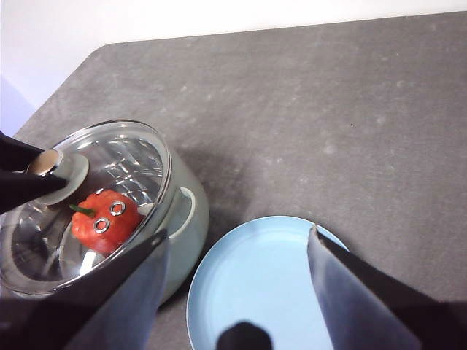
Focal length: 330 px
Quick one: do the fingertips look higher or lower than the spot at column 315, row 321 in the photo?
Higher.
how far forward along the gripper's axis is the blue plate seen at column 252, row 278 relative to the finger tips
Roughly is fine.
Roughly 214 mm.
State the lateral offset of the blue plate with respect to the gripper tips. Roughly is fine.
16 mm to the right.
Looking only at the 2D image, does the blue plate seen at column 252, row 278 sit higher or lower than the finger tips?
Lower.
